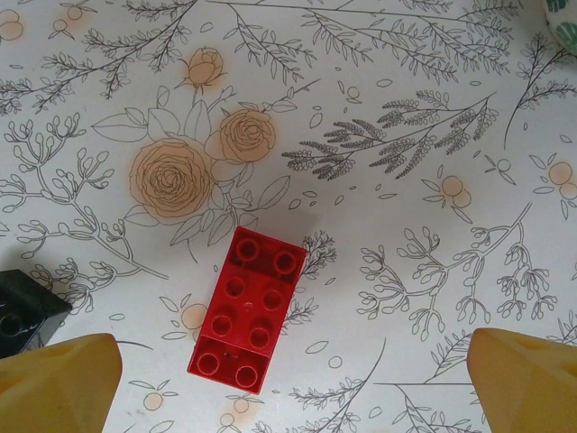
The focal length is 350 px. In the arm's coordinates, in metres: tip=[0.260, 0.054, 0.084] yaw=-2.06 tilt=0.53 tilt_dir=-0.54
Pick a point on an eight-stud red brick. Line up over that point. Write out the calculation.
Eight-stud red brick: pixel (248, 311)
Spot straight below the gripper: (290, 314)
Gap right in the picture ≈ -0.017 m
Gap up in the picture ≈ 0.001 m
Picture right, in the arm's axes = (cos(yaw), sin(yaw)) = (cos(-2.06), sin(-2.06)) = (-0.470, -0.883)
Picture up, in the arm's axes = (-sin(yaw), cos(yaw)) = (0.883, -0.470)
Move = gap right · picture right + gap up · picture up = -0.017 · (-0.470, -0.883) + 0.001 · (0.883, -0.470) = (0.009, 0.015) m
Goal = tip + move = (0.260, 0.054) + (0.009, 0.015) = (0.269, 0.069) m
Distance to move = √(0.009² + 0.015²) = 0.017 m
Lined up before the move (within 0.02 m)? 0.017 < 0.02, so yes
